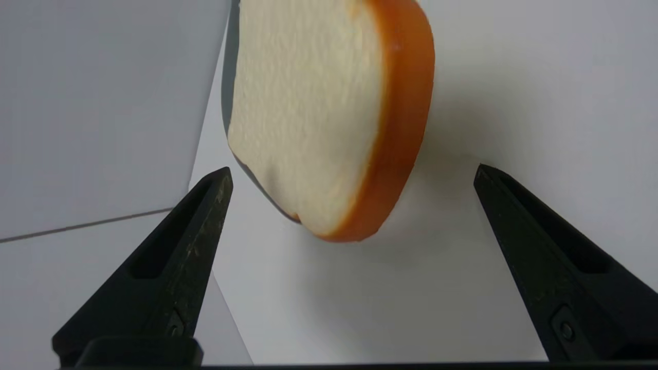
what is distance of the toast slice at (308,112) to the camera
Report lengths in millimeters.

134mm

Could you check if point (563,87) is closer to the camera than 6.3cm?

no

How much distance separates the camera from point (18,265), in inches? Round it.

12in

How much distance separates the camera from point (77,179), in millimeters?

306mm

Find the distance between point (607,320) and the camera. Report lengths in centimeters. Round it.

6cm

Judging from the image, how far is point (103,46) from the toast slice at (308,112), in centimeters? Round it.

20cm

